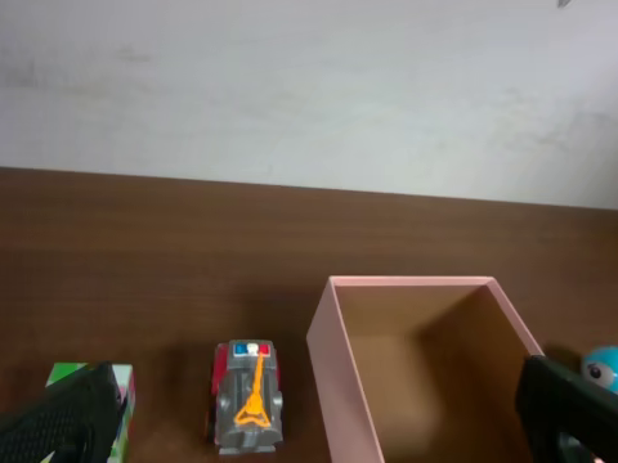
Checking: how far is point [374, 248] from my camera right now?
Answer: 23 inches.
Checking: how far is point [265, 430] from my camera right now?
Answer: 12 inches.
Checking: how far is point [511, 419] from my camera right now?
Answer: 16 inches.
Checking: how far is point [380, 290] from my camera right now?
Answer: 16 inches.
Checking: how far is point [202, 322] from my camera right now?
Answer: 17 inches.
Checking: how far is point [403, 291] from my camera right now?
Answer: 16 inches.
